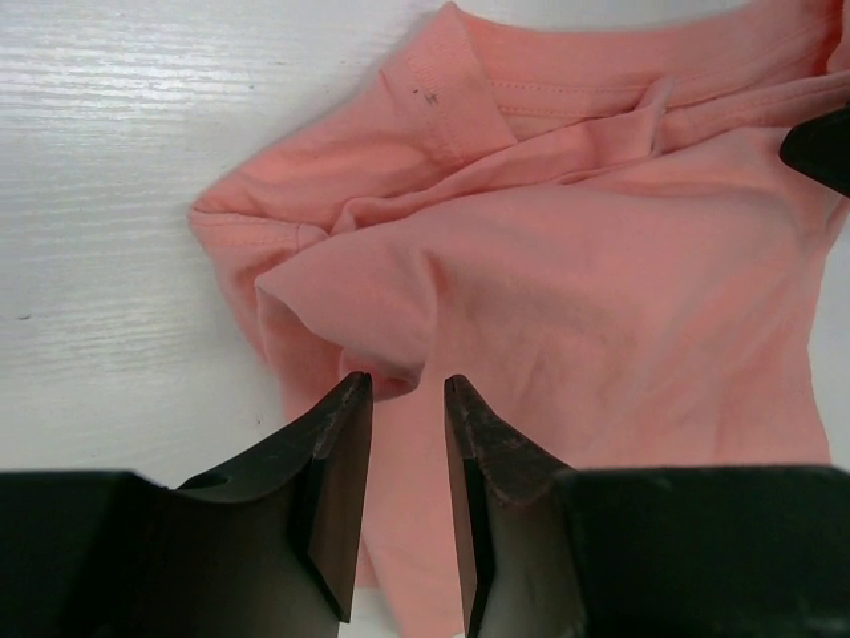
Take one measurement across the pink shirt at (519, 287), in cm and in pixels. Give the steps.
Physical size ≈ 19.4 cm
Edge pixels: (282, 398), (781, 165)
Size in the image = √((781 - 282)² + (398 - 165)²) = 551 px
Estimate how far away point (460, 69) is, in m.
0.162
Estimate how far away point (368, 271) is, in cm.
15.2
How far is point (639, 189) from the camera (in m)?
0.176
